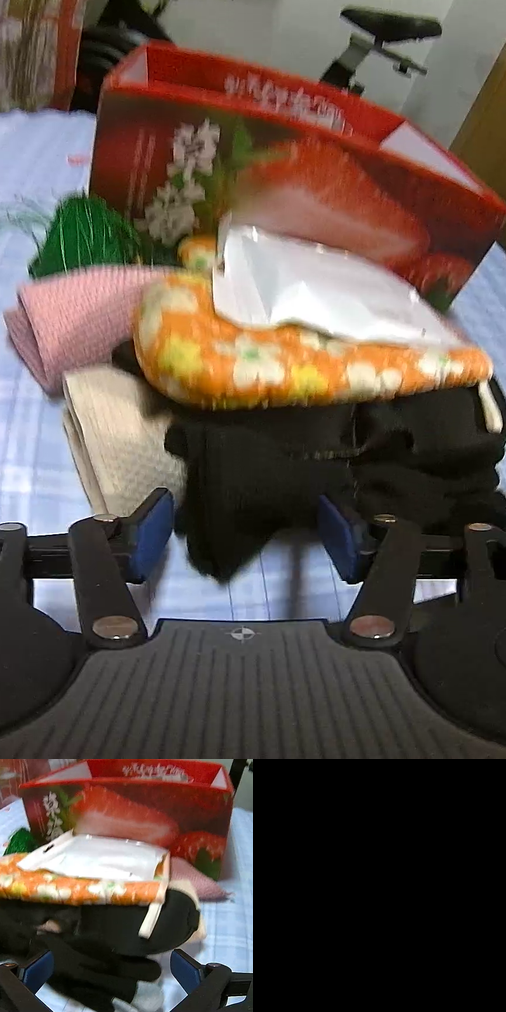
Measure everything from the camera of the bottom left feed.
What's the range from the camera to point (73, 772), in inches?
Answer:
17.0 in
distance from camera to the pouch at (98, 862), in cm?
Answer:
24.8 cm
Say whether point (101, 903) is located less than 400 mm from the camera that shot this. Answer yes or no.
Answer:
Yes
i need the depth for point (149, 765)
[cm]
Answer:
43.2 cm
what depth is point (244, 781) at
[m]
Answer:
1.091 m
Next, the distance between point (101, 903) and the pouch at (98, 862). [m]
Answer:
0.062 m
